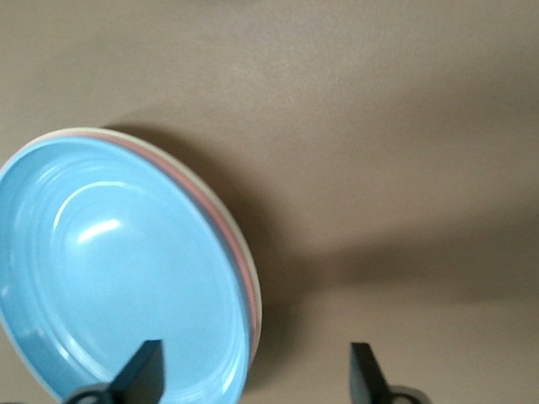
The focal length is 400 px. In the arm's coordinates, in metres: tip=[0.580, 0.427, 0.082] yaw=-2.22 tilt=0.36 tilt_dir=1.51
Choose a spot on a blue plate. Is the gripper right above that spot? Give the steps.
Blue plate: pixel (105, 260)
Spot straight below the gripper: (304, 278)
Error right in the image ≈ -0.127 m
Error up in the image ≈ 0.004 m
Image right, in the arm's axes = (cos(yaw), sin(yaw)) = (cos(-2.22), sin(-2.22)) = (-0.605, -0.797)
Image up, in the arm's axes = (-sin(yaw), cos(yaw)) = (0.797, -0.605)
Move = error right × image right + error up × image up = -0.127 × (-0.605, -0.797) + 0.004 × (0.797, -0.605) = (0.080, 0.099) m
New position = tip + move = (0.580, 0.427) + (0.080, 0.099) = (0.660, 0.526) m
Length of the move = √(0.080² + 0.099²) = 0.127 m
Lined up (within 0.02 m)? 0.127 ≥ 0.02, so no
